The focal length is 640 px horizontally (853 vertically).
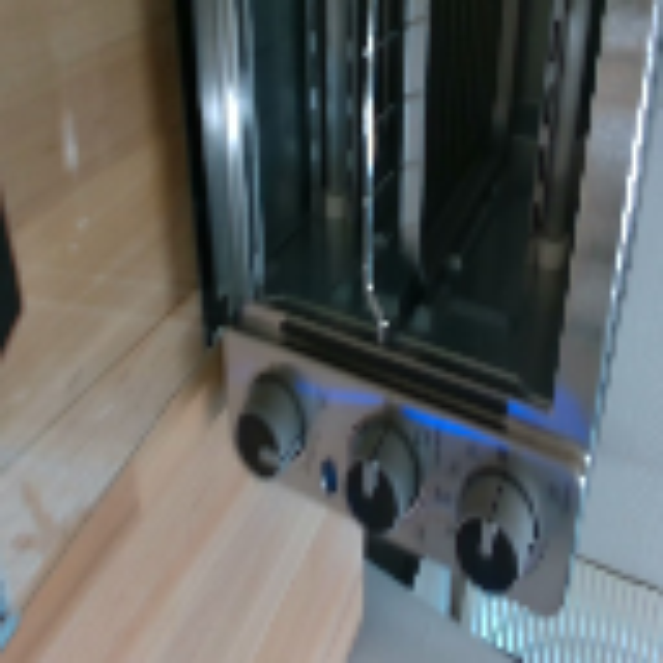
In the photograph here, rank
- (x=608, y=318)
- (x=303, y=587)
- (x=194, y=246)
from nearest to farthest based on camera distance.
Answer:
(x=608, y=318) → (x=194, y=246) → (x=303, y=587)

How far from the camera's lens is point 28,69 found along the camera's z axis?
0.246 m

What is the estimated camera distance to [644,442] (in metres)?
0.822

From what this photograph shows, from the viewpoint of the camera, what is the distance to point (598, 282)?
0.883 ft

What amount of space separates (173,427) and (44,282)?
0.113 m

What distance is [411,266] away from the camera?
35.2cm

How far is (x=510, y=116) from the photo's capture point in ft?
1.593

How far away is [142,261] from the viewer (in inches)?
12.51

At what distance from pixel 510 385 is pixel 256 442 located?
0.132m

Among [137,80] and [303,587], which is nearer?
[137,80]

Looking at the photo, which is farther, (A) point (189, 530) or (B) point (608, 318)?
(A) point (189, 530)

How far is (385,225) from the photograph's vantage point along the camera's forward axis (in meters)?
0.361

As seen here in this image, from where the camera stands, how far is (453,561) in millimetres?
328

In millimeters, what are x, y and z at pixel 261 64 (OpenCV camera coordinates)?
(-37, -104, 336)

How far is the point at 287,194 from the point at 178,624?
0.206 meters

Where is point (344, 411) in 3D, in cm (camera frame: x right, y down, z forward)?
(0.6, 3.2, 33.3)

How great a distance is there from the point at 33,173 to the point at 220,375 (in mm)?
162
